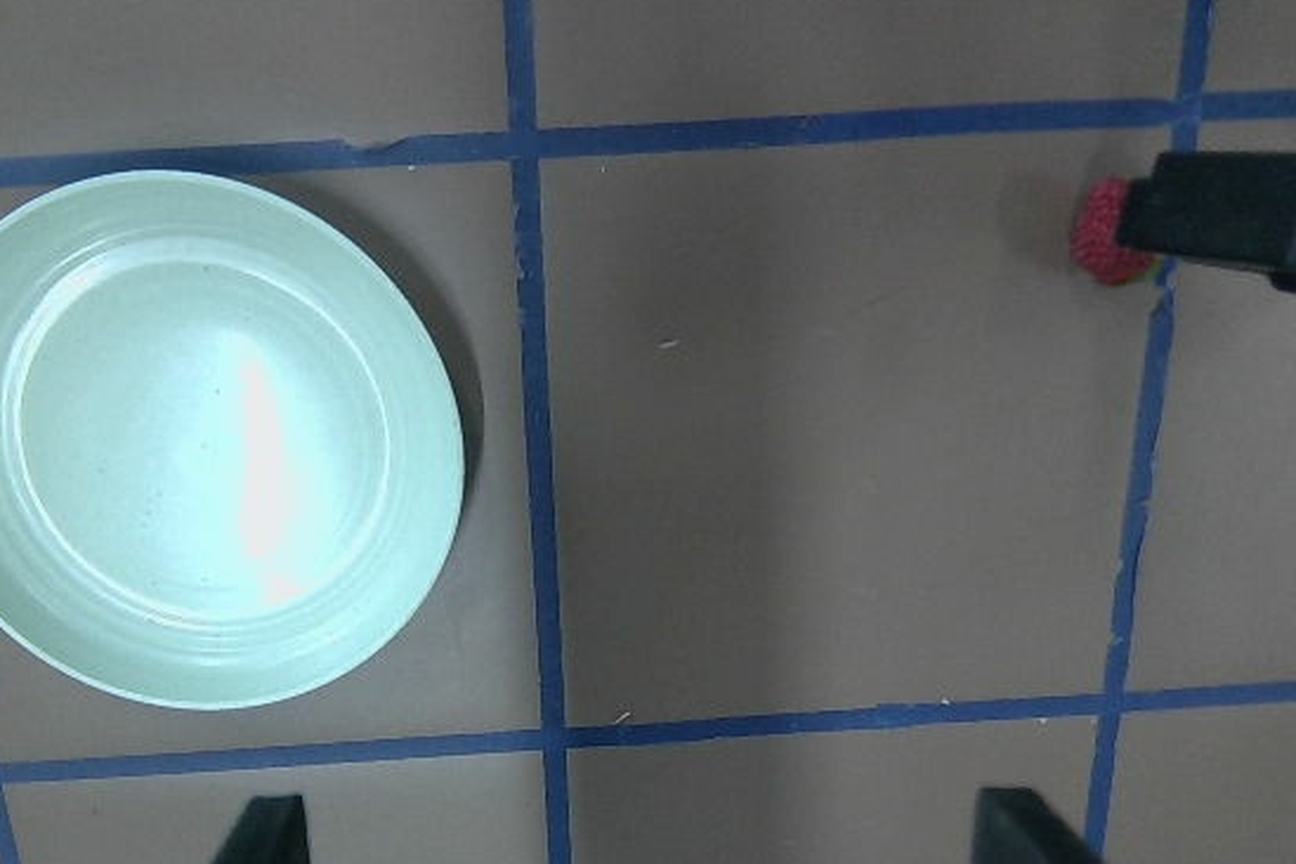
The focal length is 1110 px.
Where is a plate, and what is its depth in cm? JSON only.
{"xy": [187, 433], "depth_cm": 41.7}
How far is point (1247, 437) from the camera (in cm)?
43.8
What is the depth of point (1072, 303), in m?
0.42
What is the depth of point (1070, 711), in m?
0.47
